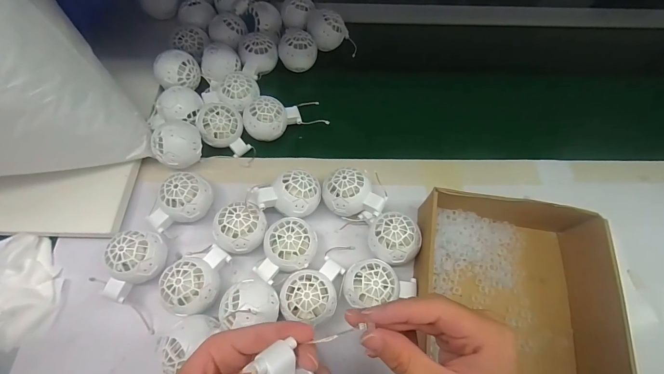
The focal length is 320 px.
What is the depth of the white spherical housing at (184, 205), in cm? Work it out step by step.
Opposite edges: (191, 172), (161, 232)
Real size: about 8.4 cm
Size in pixels = sqrt((191 - 161)^2 + (232 - 172)^2) = 67 px
Depth = focal length * real size / size in pixels = 320 * 8.4 / 67 = 40.1 cm
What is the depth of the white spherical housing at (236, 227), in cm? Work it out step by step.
Opposite edges: (212, 227), (266, 227)
Real size: about 6.6 cm
Size in pixels = 266 - 212 = 54 px
Depth = focal length * real size / size in pixels = 320 * 6.6 / 54 = 39.1 cm
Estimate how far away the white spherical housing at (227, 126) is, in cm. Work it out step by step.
Opposite edges: (203, 105), (251, 148)
Real size: about 9.2 cm
Size in pixels = sqrt((251 - 203)^2 + (148 - 105)^2) = 64 px
Depth = focal length * real size / size in pixels = 320 * 9.2 / 64 = 46.0 cm
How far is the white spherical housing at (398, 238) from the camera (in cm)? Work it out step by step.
Opposite edges: (367, 238), (421, 238)
Real size: about 6.7 cm
Size in pixels = 421 - 367 = 54 px
Depth = focal length * real size / size in pixels = 320 * 6.7 / 54 = 39.7 cm
